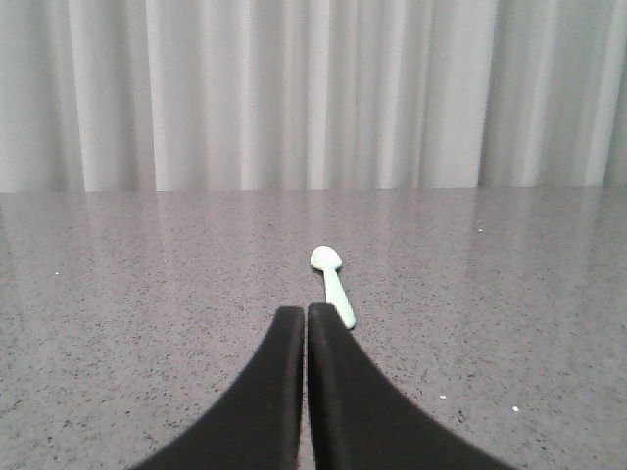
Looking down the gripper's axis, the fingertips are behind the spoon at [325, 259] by 34.6 cm.
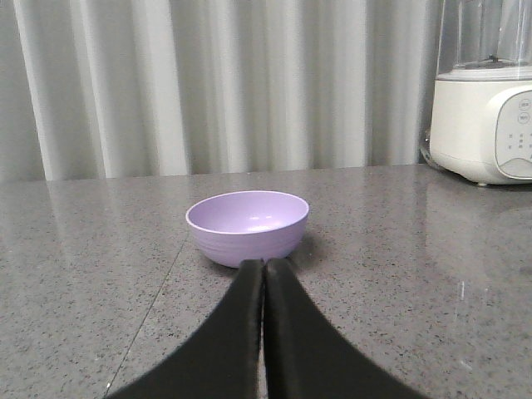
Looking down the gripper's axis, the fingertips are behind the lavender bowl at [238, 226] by 34.3 cm.
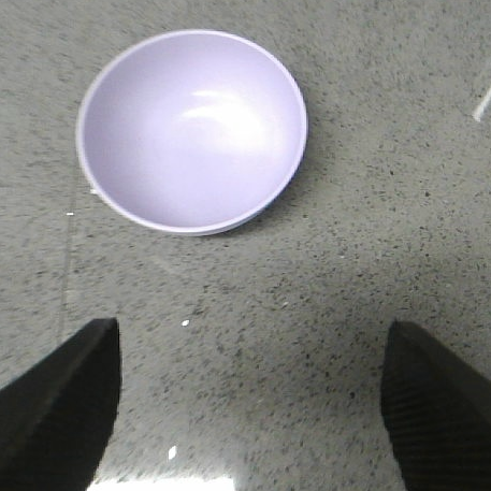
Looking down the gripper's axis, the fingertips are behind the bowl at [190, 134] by 25.6 cm.
